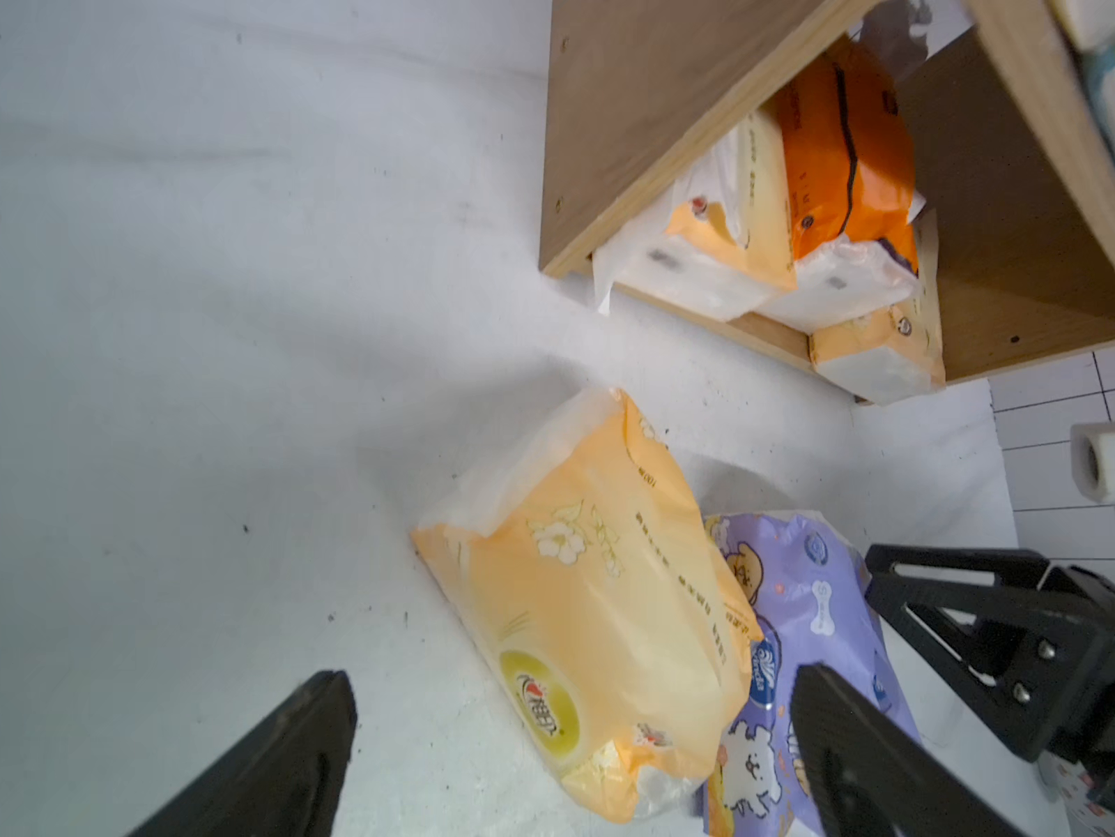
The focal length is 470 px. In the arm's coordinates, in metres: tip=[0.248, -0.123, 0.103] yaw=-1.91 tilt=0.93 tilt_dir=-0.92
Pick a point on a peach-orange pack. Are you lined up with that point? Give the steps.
Peach-orange pack: pixel (592, 594)
Where the gripper would land if lowered vertically: (405, 630)
Offset right in the picture ~ 0.037 m
Offset up in the picture ~ 0.013 m
Picture right, in the arm's axes = (cos(yaw), sin(yaw)) = (cos(-1.91), sin(-1.91)) = (-0.333, -0.943)
Picture up, in the arm's axes = (-sin(yaw), cos(yaw)) = (0.943, -0.333)
Move = offset right * picture right + offset up * picture up = 0.037 * (-0.333, -0.943) + 0.013 * (0.943, -0.333) = (0.000, -0.039) m
Target = tip + move = (0.248, -0.123) + (0.000, -0.039) = (0.248, -0.162) m
Distance to move = sqrt(0.000**2 + (-0.039)**2) = 0.039 m
Lined up (within 0.02 m)? 0.039 >= 0.02, so no
